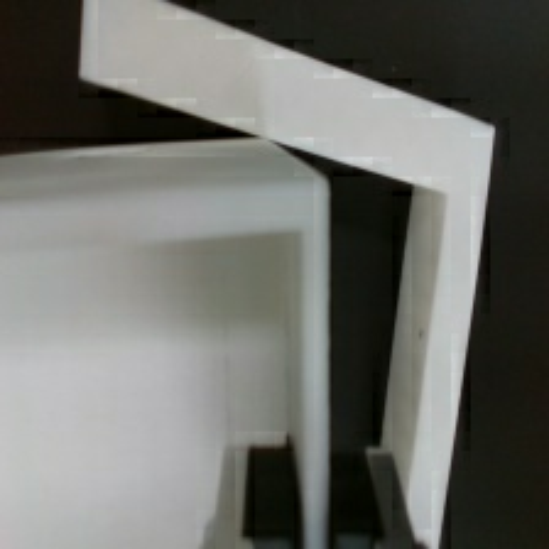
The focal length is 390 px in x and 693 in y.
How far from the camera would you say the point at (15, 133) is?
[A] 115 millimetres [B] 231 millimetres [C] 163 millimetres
[C]
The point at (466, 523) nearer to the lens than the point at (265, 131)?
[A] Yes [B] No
[B]
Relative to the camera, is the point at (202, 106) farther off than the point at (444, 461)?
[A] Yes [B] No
[B]
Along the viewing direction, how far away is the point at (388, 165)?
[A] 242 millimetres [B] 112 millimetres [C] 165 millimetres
[C]
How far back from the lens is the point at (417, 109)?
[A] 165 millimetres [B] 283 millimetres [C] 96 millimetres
[A]
